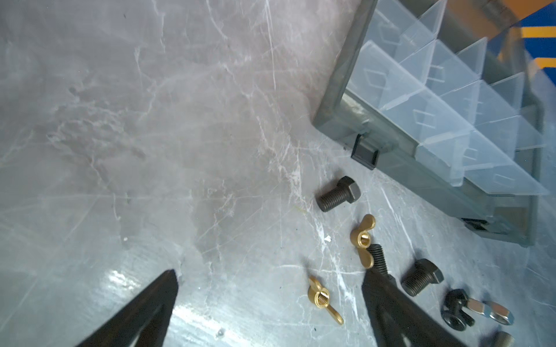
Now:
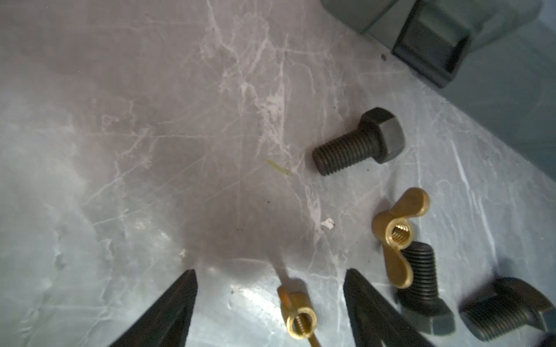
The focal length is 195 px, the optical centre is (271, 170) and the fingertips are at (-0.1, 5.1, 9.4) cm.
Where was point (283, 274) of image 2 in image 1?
[307, 272]
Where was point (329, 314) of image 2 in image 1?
[334, 294]
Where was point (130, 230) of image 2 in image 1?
[222, 255]
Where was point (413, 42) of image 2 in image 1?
[358, 153]
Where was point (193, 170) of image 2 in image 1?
[256, 215]
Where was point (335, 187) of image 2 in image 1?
[329, 217]
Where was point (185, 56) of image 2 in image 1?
[250, 154]
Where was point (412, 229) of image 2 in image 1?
[370, 237]
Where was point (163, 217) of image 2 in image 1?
[240, 244]
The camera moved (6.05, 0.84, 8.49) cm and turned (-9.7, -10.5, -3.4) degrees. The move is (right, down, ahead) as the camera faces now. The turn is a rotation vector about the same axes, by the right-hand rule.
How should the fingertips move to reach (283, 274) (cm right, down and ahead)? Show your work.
In image 1: (307, 272)
Lens distortion: small
With the camera's turn undone = (307, 272) rotated by (9.7, 10.5, 3.4) degrees = (336, 240)
Parallax in x = 336 - 283 = 53 px
Pixels from centre = 336 - 271 = 65 px
Depth = (focal length * move right - pixels from centre * move ahead) / parallax = (195 * 6.05 - 65 * 8.49) / 53 = (1179.75 - 551.85) / 53 = 627.9 / 53 = 11.8 cm
Right of the camera: about 0.8 cm
Down from the camera: about 5.9 cm
Offset = (right, down, depth) - fingertips = (0.8, 5.9, 11.8) - (-0.1, 5.1, 9.4) = (0.9, 0.8, 2.4) cm
Would closing now pinch that exact spot? no
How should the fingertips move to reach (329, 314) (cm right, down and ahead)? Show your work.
In image 1: (334, 294)
Lens distortion: small
With the camera's turn undone = (334, 294) rotated by (9.7, 10.5, 3.4) degrees = (362, 263)
Parallax in y = 263 - 314 = -51 px
Pixels from centre = 263 - 170 = 93 px
Depth = (focal length * move down - pixels from centre * move ahead) / parallax = (195 * 0.84 - 93 * 8.49) / (-51) = (163.8 - 789.57) / (-51) = -625.77 / (-51) = 12.3 cm
Right of the camera: about 3.7 cm
Down from the camera: about 8.5 cm
Offset = (right, down, depth) - fingertips = (3.7, 8.5, 12.3) - (-0.1, 5.1, 9.4) = (3.8, 3.4, 2.9) cm
Would closing now pinch that exact spot? no
